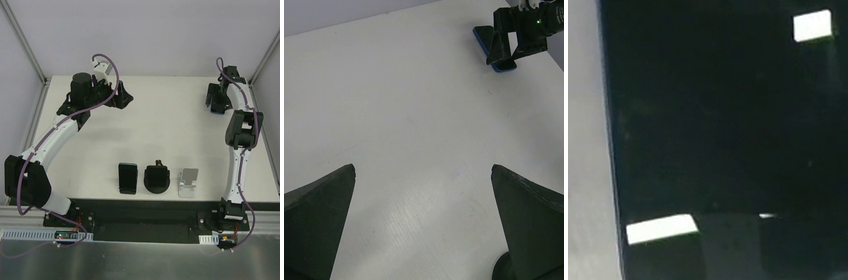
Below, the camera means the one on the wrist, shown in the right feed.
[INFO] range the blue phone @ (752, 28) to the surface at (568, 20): 4.5 centimeters.
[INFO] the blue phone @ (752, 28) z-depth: 13.4 centimeters.
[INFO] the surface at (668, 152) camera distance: 14.8 centimeters.
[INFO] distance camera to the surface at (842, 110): 14.2 centimeters.
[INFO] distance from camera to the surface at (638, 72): 13.9 centimeters.
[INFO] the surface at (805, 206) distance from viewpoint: 15.3 centimeters.
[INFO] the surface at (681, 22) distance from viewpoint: 13.4 centimeters.
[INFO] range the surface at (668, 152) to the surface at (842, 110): 4.7 centimeters.
